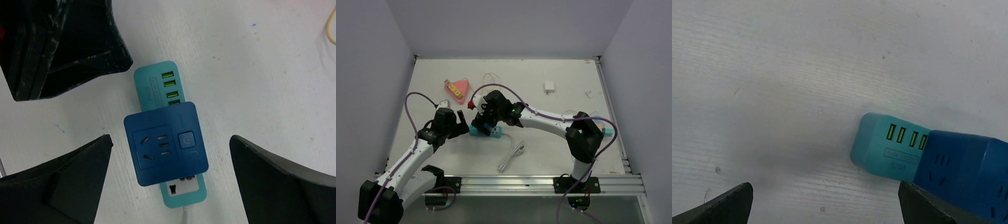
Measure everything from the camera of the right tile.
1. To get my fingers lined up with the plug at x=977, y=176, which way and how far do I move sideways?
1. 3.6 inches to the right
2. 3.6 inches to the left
1
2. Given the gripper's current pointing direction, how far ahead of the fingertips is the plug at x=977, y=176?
0.2 inches.
